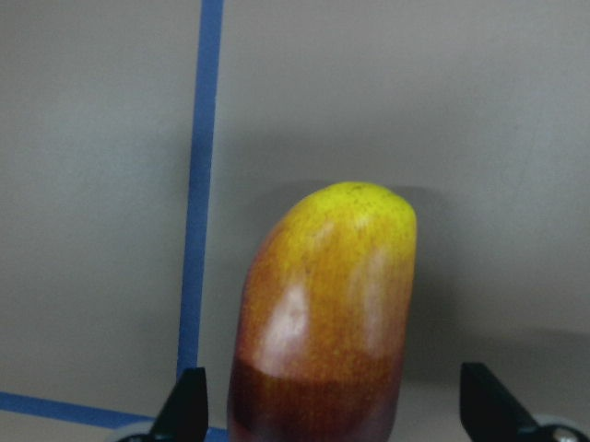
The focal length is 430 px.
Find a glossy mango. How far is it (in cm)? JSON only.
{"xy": [318, 356], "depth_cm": 13.5}
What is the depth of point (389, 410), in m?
0.144
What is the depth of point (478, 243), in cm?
18.1
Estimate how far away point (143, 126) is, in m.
0.196
